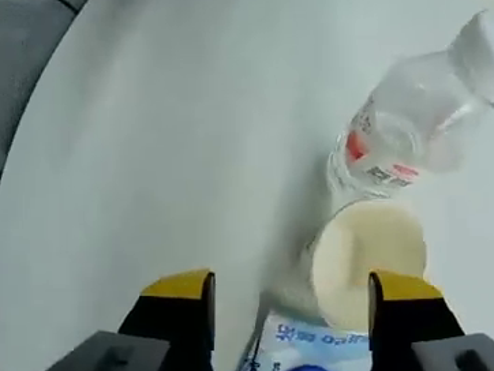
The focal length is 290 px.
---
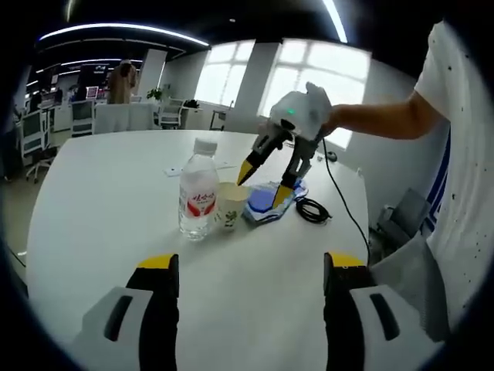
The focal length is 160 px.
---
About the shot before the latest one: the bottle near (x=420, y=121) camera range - 98mm.
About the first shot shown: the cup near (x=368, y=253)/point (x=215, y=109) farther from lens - Point (x=215, y=109).
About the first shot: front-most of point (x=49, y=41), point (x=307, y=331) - Point (x=307, y=331).
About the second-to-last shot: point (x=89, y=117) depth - 242mm.
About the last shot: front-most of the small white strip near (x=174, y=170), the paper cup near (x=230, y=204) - The paper cup.
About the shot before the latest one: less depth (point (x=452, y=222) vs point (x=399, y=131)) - Point (x=399, y=131).
